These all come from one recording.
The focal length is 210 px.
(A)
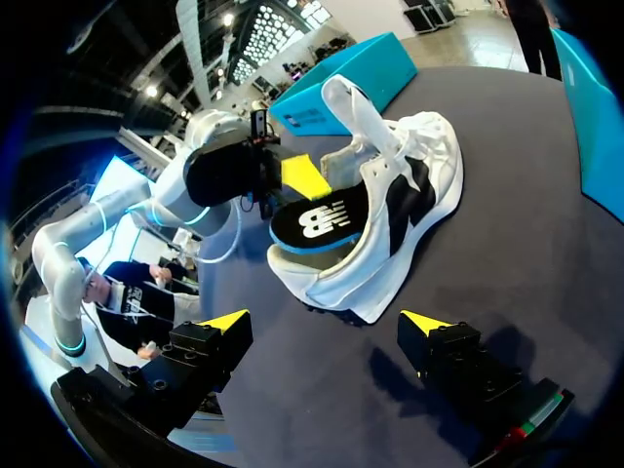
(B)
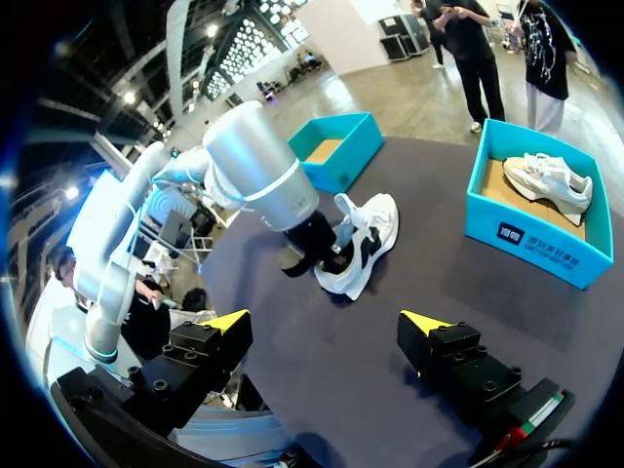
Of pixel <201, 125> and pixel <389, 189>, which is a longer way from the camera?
Pixel <201, 125>.
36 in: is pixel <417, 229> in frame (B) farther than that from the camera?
Nope.
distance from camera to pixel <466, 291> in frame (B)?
13.4 in.
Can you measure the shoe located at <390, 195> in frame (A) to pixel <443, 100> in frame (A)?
12.3 in.
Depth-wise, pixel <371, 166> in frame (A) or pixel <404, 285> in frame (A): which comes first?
Pixel <371, 166> in frame (A).
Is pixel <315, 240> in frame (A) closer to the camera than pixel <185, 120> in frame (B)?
Yep.
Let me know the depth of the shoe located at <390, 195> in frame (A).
6.3 in.
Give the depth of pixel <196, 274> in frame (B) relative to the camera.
111.3 in.
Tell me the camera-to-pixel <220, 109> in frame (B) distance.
218.0 in.
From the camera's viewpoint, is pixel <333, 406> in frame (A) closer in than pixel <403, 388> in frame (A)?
Nope.
